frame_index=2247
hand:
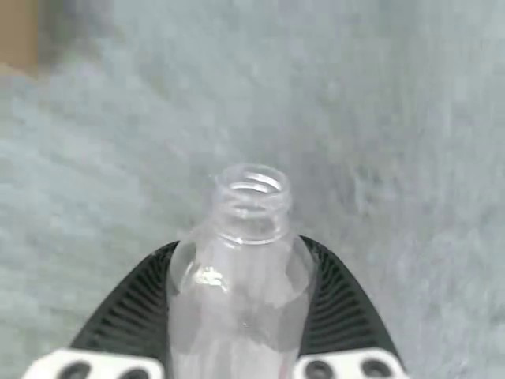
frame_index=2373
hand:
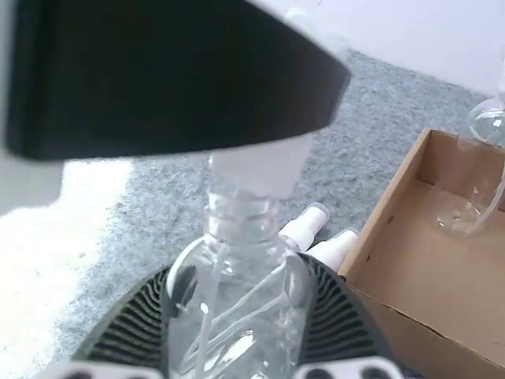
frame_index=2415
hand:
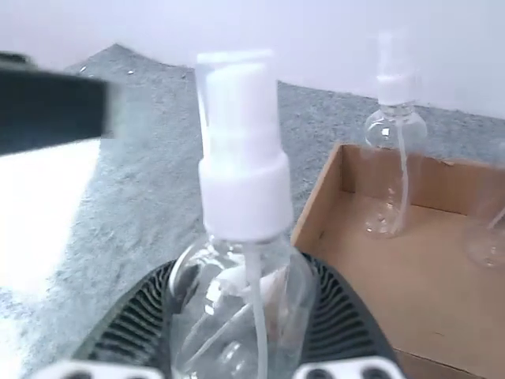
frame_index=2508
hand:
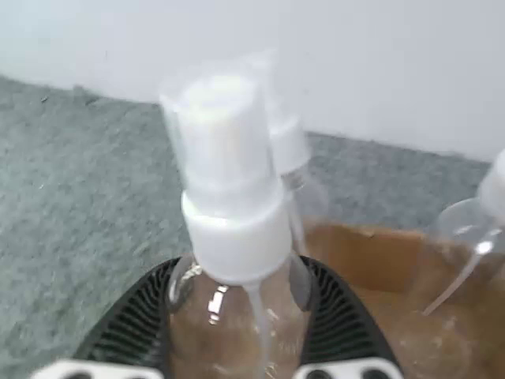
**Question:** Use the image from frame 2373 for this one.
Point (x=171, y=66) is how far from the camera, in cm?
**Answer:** 6.2

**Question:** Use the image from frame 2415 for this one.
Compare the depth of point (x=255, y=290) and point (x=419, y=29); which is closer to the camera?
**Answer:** point (x=255, y=290)

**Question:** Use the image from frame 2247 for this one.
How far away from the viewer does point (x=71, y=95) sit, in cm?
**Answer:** 17.4

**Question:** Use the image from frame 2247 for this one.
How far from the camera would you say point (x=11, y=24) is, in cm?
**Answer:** 16.4

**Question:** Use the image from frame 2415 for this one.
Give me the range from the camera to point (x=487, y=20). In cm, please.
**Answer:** 35.5

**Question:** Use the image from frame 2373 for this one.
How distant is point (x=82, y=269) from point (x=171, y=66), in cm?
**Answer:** 23.6

